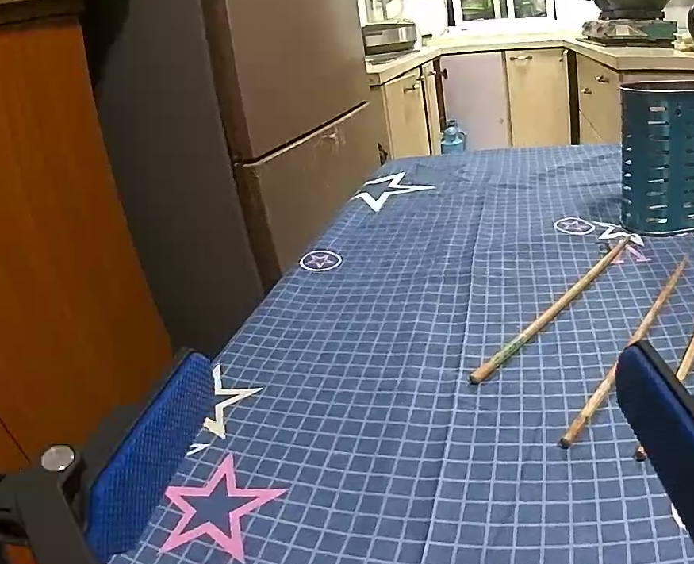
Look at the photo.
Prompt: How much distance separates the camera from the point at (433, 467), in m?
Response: Around 0.240 m.

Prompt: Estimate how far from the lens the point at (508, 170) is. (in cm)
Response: Around 63.2 cm.

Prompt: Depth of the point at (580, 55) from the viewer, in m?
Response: Around 1.978 m.

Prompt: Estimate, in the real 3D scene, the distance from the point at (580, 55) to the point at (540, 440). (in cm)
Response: Around 233.4 cm.

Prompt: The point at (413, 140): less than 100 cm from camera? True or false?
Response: False.

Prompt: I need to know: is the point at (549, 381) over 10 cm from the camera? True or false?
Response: True.

